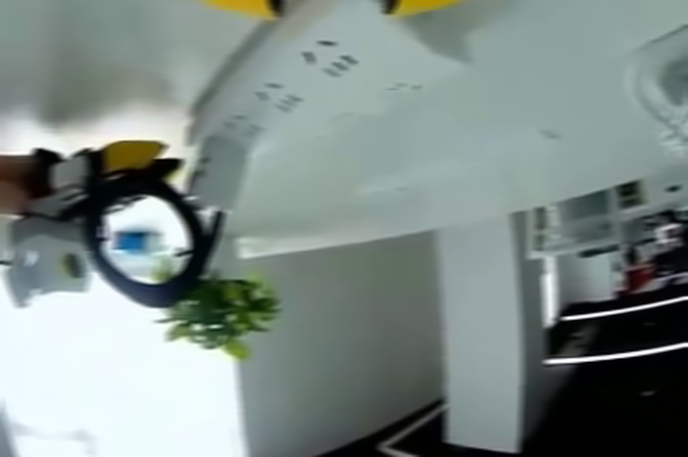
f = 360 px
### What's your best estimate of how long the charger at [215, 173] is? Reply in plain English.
Approximately 54 mm.

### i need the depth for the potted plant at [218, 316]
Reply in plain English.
870 mm or so.

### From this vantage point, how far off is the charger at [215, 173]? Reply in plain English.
235 mm from the camera.

